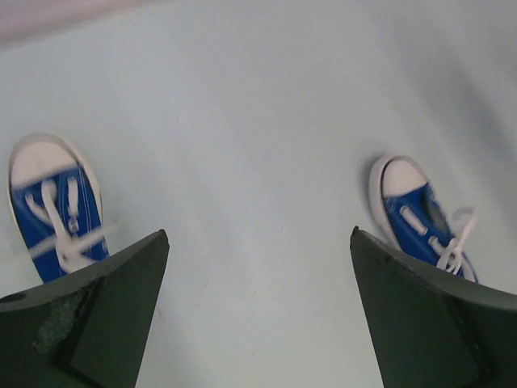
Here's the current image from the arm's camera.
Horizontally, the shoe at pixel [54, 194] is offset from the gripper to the left.
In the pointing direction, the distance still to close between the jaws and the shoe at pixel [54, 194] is 13.4 cm.
